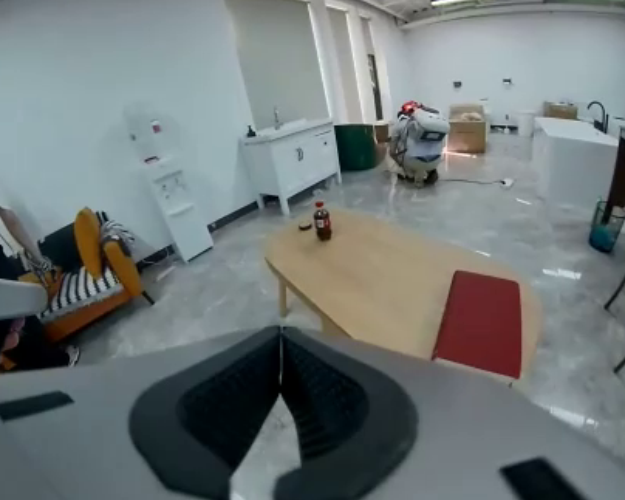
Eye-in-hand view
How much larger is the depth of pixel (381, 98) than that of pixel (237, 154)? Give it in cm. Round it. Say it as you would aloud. one hundred ninety-two centimetres
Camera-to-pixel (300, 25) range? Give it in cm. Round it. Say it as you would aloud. two hundred thirty-two centimetres
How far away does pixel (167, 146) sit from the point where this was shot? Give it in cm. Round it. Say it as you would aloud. one hundred fifty-two centimetres
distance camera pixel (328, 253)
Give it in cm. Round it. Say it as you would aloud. eighty-eight centimetres
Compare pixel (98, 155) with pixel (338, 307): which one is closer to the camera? pixel (338, 307)
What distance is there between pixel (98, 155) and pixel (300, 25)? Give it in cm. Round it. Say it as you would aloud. two hundred ninety-eight centimetres
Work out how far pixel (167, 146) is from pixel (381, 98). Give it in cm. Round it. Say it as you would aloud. four hundred twenty-seven centimetres
